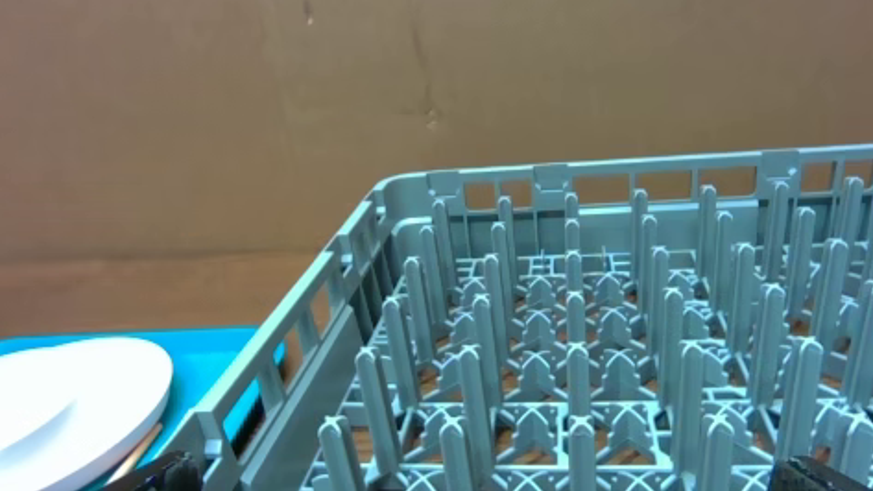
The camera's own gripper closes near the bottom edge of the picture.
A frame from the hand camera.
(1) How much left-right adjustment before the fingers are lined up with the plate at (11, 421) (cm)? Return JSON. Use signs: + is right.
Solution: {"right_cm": -28.0}
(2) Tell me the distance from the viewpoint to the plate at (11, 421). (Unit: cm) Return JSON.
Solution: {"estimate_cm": 34.8}
